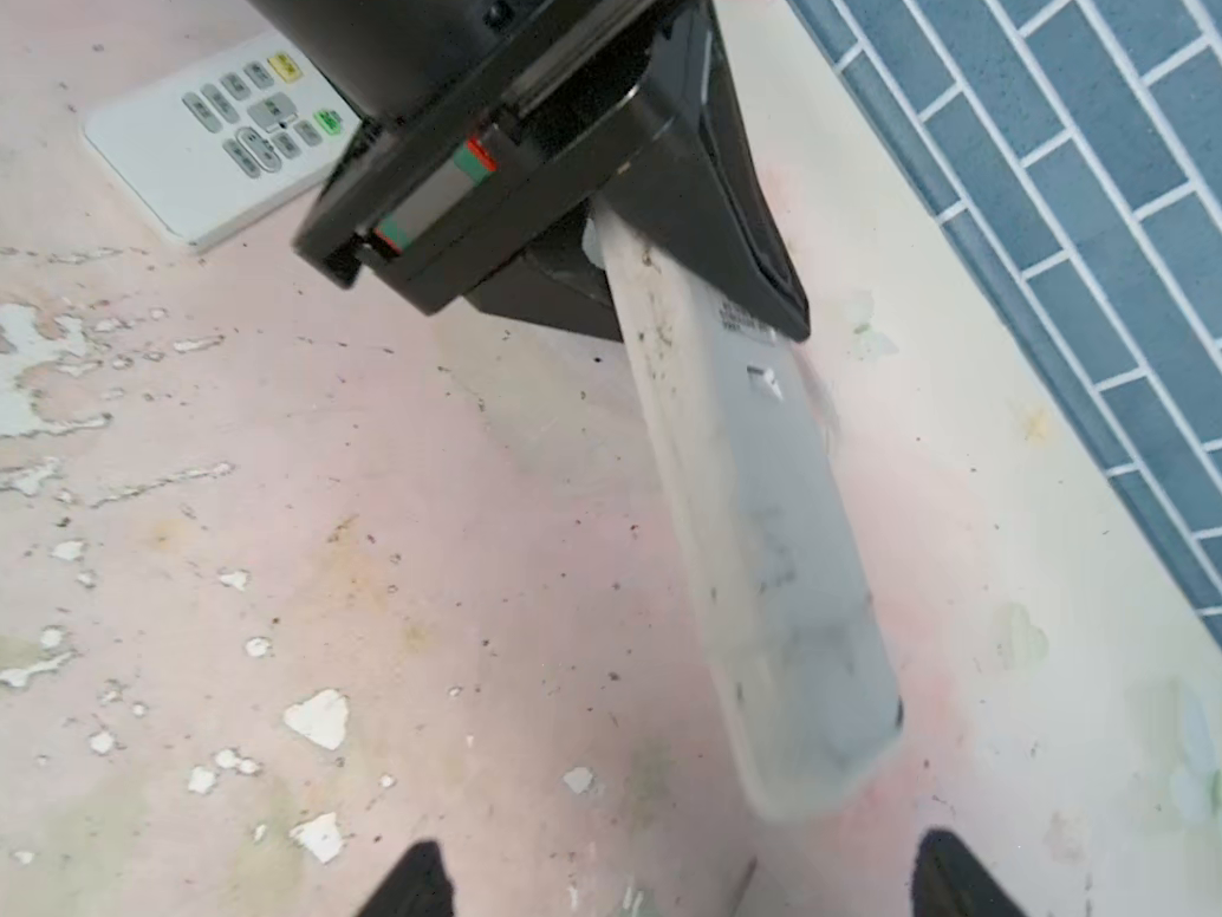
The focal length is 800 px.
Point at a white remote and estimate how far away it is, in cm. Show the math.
Pixel: (231, 135)
Edge pixels: (188, 69), (268, 211)
Apparent span = √((268 − 188)² + (211 − 69)²) = 163 px
Physical span ≈ 6.2 cm
Depth = focal length × physical span ÷ apparent span = 800 × 6.2 ÷ 163 = 30.4 cm
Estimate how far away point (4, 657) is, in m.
0.242
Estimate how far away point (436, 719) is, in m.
0.299
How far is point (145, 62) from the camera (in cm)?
31.1
